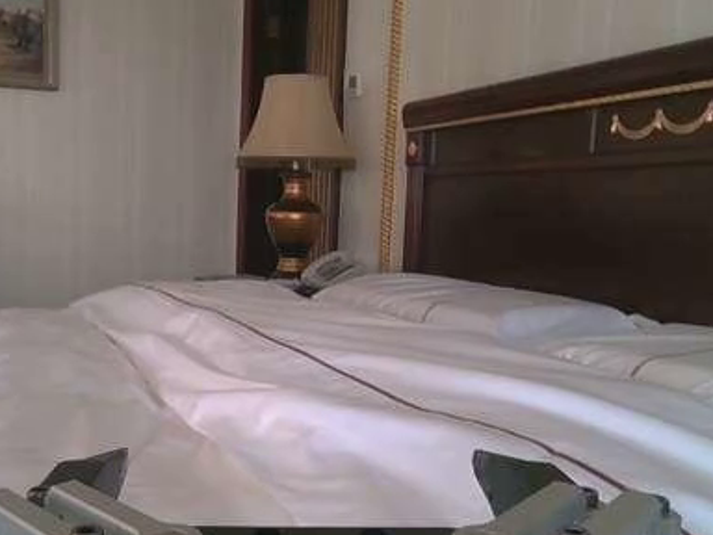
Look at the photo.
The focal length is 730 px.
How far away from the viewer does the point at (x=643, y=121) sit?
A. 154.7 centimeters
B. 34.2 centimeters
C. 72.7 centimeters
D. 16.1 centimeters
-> A
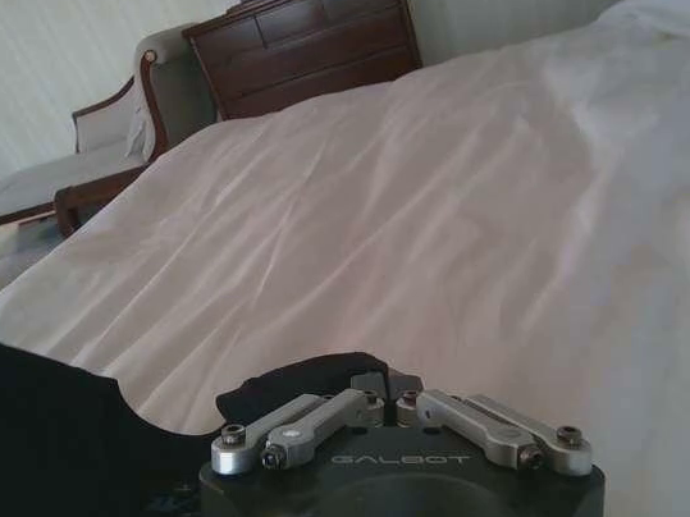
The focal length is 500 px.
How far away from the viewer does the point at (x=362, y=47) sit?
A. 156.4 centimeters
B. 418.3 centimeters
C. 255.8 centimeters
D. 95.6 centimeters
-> C
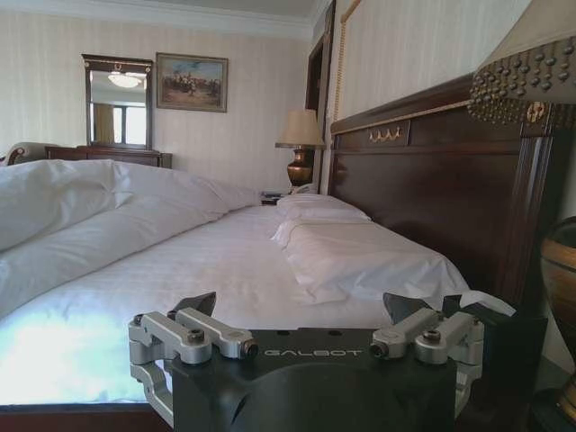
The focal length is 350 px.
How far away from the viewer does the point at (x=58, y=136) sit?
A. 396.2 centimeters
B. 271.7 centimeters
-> A
